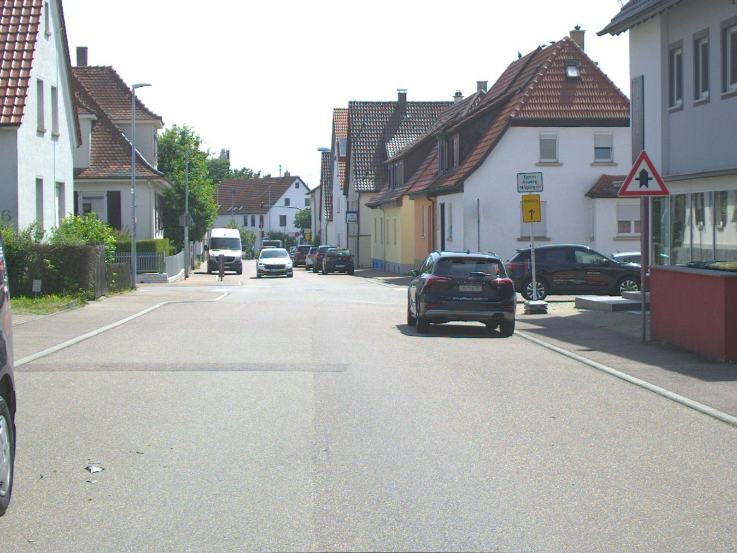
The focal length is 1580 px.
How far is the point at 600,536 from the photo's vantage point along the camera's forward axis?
28.1ft

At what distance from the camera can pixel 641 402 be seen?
16540mm

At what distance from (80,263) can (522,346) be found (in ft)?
49.5

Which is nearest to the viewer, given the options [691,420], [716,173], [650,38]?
[691,420]

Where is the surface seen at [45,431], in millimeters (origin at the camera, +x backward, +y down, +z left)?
(-13168, 1279, 2688)

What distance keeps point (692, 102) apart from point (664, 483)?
2469 centimetres

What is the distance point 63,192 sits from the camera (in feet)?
146

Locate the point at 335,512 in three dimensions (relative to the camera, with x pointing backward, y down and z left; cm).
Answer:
(-917, 136, 19)

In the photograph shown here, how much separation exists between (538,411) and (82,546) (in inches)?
308

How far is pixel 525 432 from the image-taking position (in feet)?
44.2

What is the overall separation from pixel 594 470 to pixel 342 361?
1055cm

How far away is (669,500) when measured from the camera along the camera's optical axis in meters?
9.89

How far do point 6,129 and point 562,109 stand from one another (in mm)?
25940

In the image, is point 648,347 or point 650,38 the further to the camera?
point 650,38

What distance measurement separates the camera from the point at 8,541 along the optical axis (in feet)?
26.9

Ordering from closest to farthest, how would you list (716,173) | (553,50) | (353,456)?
(353,456) < (716,173) < (553,50)

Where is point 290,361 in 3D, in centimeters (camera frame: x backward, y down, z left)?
(-2129, 113, 105)

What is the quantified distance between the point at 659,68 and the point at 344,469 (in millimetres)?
26394

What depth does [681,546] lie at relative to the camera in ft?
27.3

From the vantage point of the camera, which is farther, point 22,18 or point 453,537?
point 22,18

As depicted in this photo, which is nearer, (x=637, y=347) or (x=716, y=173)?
(x=637, y=347)

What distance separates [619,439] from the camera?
519 inches

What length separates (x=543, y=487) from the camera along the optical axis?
33.6 ft
